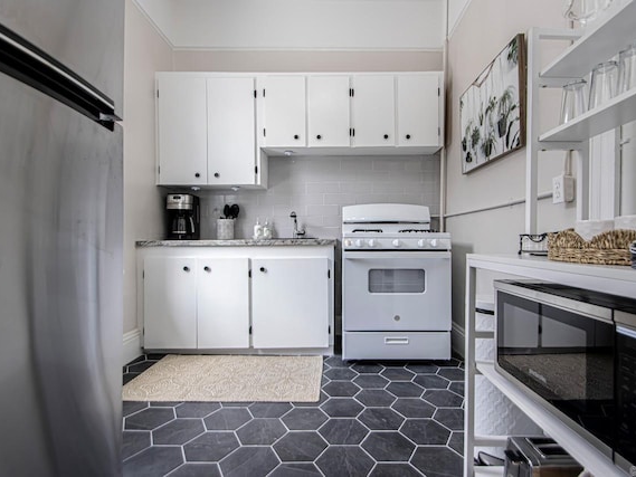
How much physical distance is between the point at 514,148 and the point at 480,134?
46 cm

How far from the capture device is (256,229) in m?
2.74

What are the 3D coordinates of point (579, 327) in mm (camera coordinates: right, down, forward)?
(542, 185, 619)

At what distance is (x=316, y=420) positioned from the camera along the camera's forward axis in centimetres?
150

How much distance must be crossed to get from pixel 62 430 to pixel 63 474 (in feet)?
0.29

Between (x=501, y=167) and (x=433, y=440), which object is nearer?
(x=433, y=440)

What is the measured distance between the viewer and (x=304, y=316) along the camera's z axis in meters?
2.30

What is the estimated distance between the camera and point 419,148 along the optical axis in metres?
2.57

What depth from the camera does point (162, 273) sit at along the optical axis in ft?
7.75

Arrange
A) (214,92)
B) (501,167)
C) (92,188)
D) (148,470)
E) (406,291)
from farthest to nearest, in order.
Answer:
(214,92)
(406,291)
(501,167)
(148,470)
(92,188)

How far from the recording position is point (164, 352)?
2.41 meters

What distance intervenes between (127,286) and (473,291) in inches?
89.8

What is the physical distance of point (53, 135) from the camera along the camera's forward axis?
2.03 ft

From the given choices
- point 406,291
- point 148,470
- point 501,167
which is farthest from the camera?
point 406,291

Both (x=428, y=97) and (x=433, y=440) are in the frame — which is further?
(x=428, y=97)

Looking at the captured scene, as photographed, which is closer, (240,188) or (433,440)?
(433,440)

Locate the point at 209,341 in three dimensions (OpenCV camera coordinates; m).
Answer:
(-0.80, 0.77, 2.33)

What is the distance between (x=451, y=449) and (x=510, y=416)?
31 centimetres

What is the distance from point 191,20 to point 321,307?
2.84 m

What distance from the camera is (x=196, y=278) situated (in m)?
2.34

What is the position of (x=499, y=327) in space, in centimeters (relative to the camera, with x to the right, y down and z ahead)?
(54, 27, 90)

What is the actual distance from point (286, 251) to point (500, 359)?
1.65 meters

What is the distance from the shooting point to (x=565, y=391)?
0.66 m
